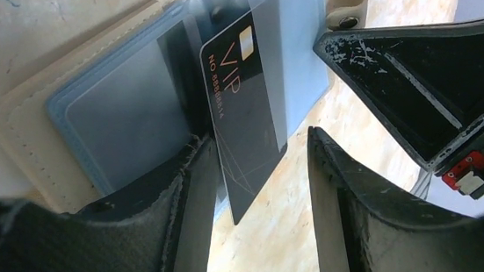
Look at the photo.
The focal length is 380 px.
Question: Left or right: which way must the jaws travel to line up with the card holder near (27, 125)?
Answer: Left.

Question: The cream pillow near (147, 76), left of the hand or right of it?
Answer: Not in this picture.

